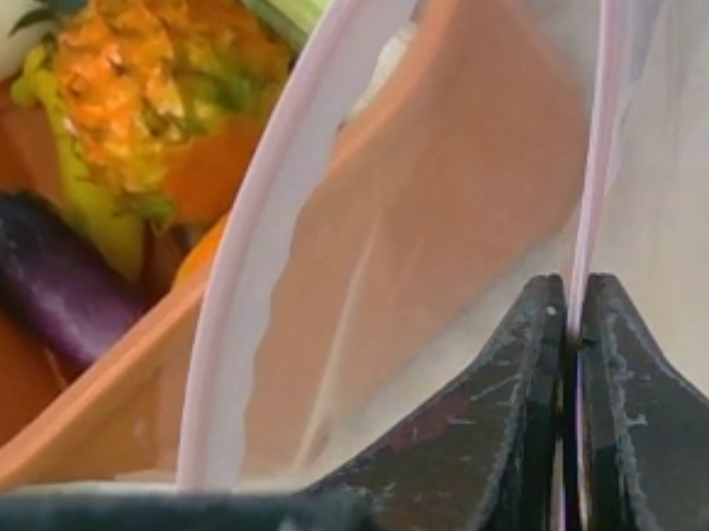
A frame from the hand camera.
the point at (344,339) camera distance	40.9 centimeters
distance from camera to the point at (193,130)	43.4 centimeters
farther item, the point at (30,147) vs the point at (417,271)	The point at (30,147)
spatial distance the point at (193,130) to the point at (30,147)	19.0 centimeters
